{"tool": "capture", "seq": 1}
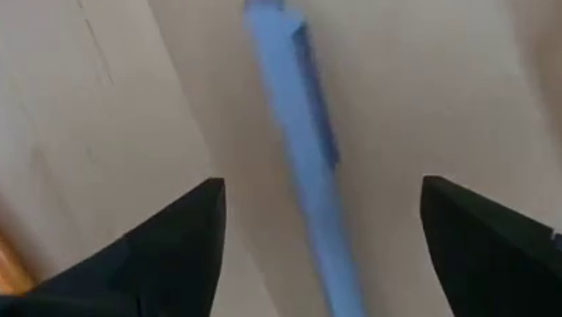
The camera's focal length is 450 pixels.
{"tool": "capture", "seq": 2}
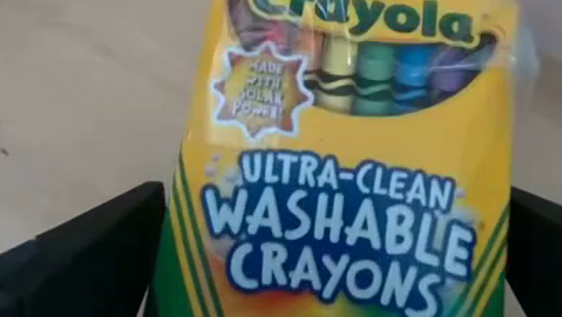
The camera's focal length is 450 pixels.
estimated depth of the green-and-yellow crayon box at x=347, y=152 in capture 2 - 92 millimetres
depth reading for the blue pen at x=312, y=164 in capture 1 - 122 millimetres
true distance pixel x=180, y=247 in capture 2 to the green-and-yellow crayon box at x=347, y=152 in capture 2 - 38 millimetres
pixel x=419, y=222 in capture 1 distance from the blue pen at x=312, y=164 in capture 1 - 34 millimetres
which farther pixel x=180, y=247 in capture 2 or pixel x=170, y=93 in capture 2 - pixel x=170, y=93 in capture 2
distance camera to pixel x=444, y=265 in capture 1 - 98 millimetres
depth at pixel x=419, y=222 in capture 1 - 125 millimetres
